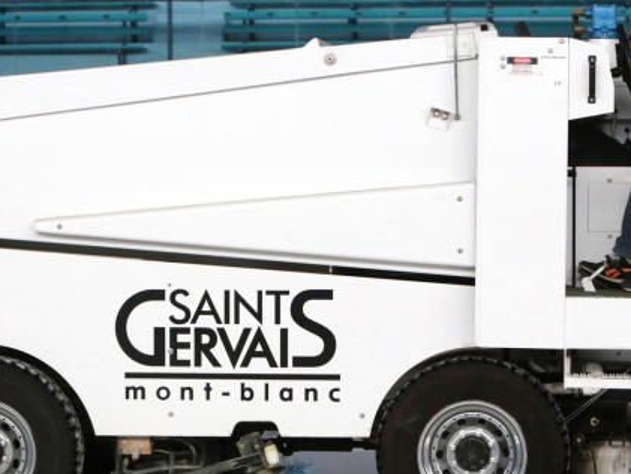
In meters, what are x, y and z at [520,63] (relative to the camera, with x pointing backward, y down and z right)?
(-6.57, -0.61, 0.72)

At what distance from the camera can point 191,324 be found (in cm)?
676

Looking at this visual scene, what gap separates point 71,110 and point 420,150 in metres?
1.29

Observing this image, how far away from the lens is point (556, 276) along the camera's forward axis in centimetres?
657

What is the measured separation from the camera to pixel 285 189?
6.73 metres

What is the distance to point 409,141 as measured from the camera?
22.0 feet

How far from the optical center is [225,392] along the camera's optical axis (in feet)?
22.3

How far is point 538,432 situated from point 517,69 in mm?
1282

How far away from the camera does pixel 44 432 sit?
6.75m

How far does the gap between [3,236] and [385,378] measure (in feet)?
4.92

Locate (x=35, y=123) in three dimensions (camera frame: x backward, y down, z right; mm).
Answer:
(-6842, -414, -1027)

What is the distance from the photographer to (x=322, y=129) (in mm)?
6748

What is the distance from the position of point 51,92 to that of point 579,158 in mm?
1985

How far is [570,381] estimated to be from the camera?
6.65 metres

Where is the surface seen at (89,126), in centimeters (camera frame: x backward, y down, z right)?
(-681, -40, -83)

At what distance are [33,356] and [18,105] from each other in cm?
92

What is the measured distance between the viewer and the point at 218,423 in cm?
680

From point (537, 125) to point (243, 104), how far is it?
3.50 feet
